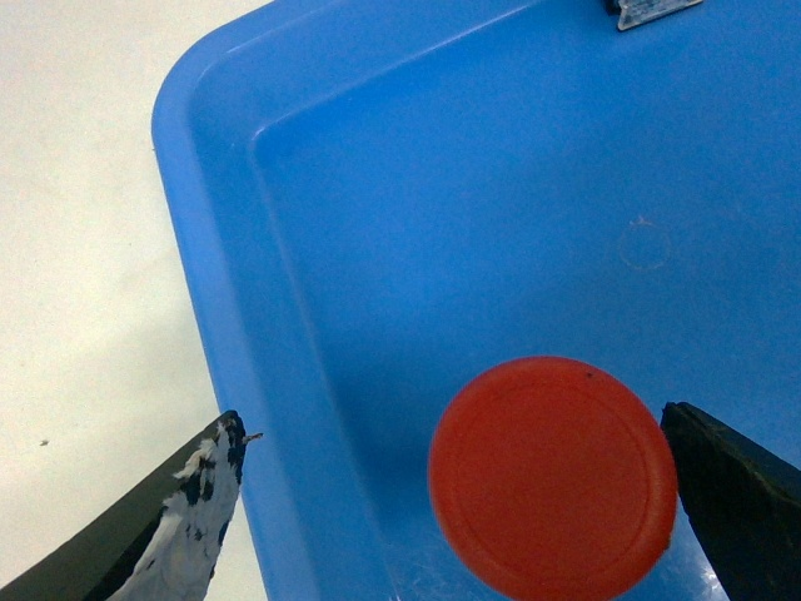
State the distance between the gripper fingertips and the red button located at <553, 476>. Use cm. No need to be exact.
3
